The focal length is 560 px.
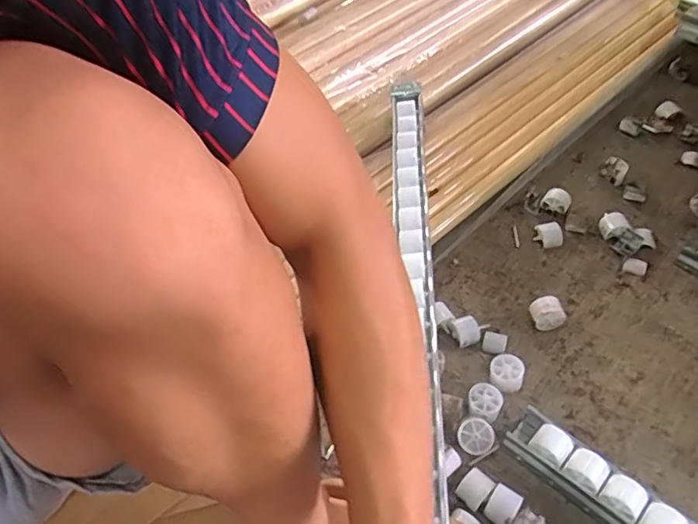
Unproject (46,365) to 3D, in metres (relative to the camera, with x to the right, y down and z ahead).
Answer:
(-0.122, 0.042, 0.228)

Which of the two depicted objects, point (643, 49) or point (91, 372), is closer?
point (91, 372)

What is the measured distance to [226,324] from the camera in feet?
0.734

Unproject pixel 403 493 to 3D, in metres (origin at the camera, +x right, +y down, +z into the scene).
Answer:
(0.030, 0.129, 0.314)

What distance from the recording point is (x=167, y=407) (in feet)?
0.802

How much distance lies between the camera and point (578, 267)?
69.8cm

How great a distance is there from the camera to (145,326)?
0.664ft

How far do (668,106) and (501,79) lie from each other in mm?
285

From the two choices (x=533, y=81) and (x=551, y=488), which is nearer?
(x=551, y=488)

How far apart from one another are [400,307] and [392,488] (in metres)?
0.101

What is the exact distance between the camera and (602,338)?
0.640m

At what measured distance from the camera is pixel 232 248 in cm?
21.5

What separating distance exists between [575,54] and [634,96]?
0.446ft

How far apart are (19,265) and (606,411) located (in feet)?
1.893

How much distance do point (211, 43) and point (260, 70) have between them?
0.028 meters

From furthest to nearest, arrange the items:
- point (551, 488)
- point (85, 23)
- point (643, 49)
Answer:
point (643, 49) → point (551, 488) → point (85, 23)

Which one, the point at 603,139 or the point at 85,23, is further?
the point at 603,139

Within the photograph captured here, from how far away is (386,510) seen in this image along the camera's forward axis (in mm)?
313

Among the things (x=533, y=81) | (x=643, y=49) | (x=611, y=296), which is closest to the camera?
(x=611, y=296)

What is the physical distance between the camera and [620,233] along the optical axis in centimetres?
71.4

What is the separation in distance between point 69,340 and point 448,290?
54.8 centimetres

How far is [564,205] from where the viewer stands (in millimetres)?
745

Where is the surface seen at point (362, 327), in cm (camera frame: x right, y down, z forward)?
(0.7, 3.5, 30.2)
